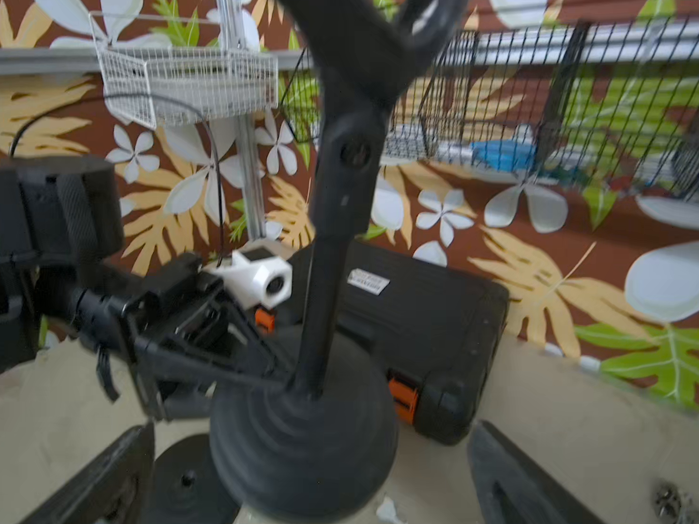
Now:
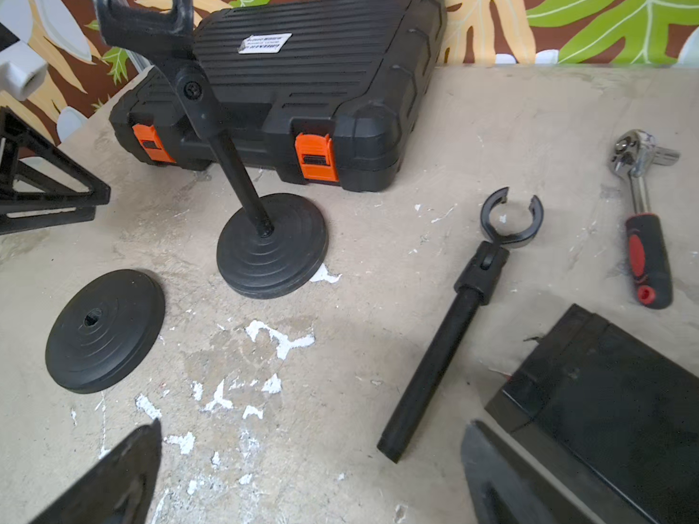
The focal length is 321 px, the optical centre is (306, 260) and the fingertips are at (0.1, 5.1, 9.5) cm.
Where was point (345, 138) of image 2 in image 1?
[430, 401]
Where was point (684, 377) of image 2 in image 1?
out of view
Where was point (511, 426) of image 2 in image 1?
out of view
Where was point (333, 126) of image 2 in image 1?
[422, 388]
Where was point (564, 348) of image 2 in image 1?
out of view
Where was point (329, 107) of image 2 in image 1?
[419, 367]
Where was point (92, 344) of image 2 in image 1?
[180, 510]
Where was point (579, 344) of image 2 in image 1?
out of view
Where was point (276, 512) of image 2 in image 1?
out of view
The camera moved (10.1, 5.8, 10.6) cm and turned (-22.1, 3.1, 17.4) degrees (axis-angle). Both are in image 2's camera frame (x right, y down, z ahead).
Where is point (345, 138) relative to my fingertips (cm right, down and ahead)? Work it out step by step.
Same point in image 1: (430, 401)
Lens distortion: small, but non-square pixels can throw off triangulation
Estimated depth ≈ 27.7 cm
Right of the camera ≈ 3.3 cm
Down from the camera ≈ -9.9 cm
From the fingertips = (right, down, depth) − fingertips = (3.3, -9.9, 27.7) − (0.1, 5.1, 9.5) = (3.2, -15.0, 18.2) cm
Would closing now pinch that exact spot? no
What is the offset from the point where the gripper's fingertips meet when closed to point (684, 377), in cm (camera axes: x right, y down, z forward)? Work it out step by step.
Same point in image 1: out of view, so can't triangulate
Estimated depth ≈ 15.3 cm
Right of the camera ≈ 18.1 cm
Down from the camera ≈ 5.3 cm
From the fingertips = (right, down, depth) − fingertips = (18.1, 5.3, 15.3) − (0.1, 5.1, 9.5) = (18.0, 0.2, 5.8) cm
Would closing now pinch that exact spot? no
